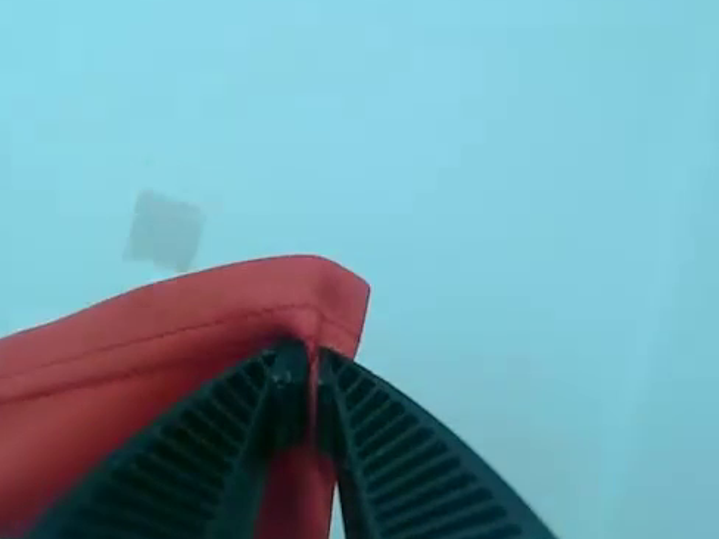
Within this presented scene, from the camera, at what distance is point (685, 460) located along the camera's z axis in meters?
0.652

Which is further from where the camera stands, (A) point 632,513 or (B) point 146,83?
(A) point 632,513

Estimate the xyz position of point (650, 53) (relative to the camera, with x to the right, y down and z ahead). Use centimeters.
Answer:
(26.3, -19.6, 60.8)

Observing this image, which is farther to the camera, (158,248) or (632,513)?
(632,513)

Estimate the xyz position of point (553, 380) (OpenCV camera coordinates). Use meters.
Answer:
(0.186, 0.106, 0.658)

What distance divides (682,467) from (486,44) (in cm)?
43.3

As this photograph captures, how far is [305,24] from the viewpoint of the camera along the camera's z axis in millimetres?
540

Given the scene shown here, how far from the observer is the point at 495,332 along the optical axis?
2.080 ft

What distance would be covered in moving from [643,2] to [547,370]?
0.347 meters

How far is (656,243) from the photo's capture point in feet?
2.138

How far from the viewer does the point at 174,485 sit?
0.296ft

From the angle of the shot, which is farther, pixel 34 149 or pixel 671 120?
pixel 671 120

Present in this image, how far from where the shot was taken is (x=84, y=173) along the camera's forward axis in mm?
516

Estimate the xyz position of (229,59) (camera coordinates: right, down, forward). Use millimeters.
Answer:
(-106, -171, 533)

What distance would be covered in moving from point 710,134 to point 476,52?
0.249 m

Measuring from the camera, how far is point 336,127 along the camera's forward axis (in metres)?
0.564

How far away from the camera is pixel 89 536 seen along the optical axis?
3.14 inches

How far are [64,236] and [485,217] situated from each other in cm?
35.9

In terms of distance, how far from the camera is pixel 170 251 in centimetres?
54.6

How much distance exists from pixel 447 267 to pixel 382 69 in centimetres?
18.5

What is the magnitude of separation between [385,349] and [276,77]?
0.259 metres
